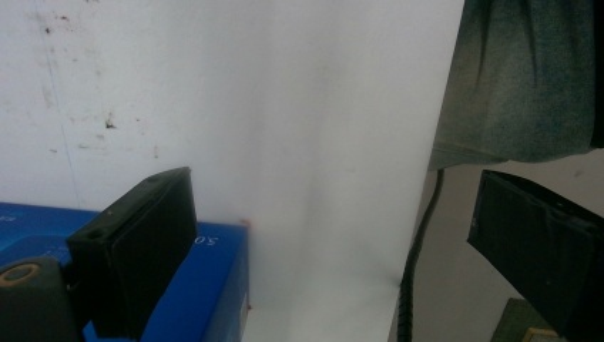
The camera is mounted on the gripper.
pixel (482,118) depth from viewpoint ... 34 centimetres.
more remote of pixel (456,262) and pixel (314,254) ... Pixel (456,262).
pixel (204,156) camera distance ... 25 centimetres.
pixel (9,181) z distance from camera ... 27 centimetres.
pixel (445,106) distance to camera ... 34 centimetres.
